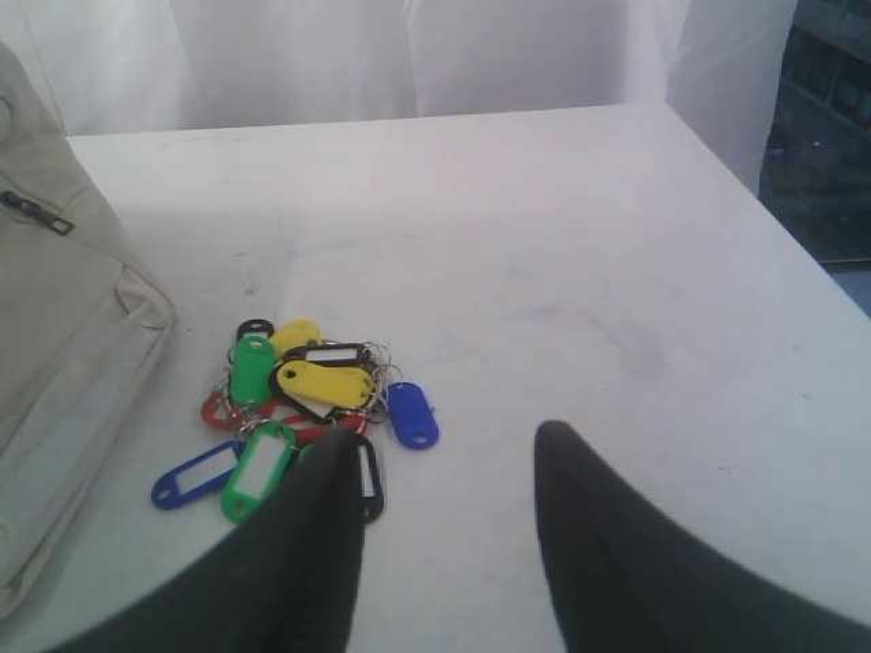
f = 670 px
How far do I shift left or right to line up with the key tags @ (293, 410)? 7.1 cm to the left
Tell me the distance from the viewpoint to the key tags @ (293, 410). 34.4 cm
